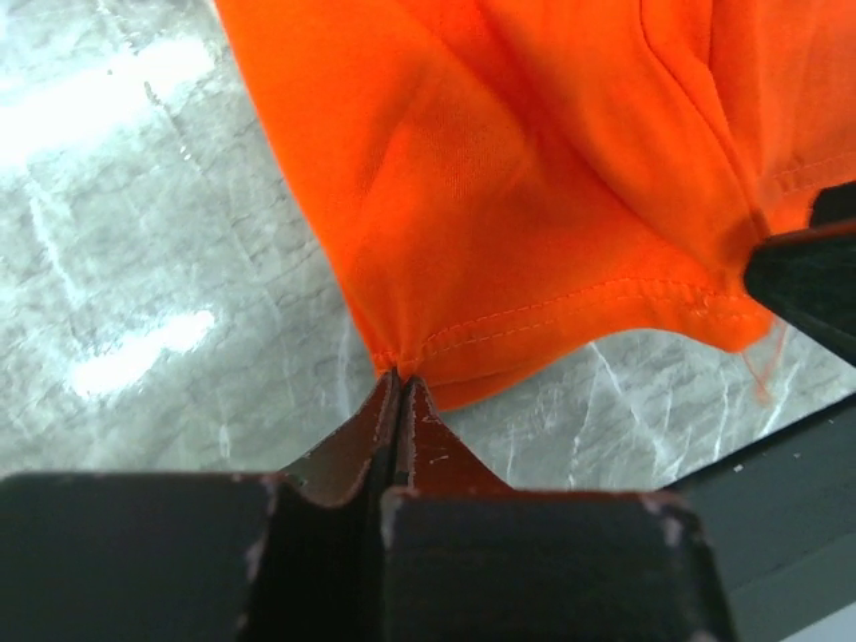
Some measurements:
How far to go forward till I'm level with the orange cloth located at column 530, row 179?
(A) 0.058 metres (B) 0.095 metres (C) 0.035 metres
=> C
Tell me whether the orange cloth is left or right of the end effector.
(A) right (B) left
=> A
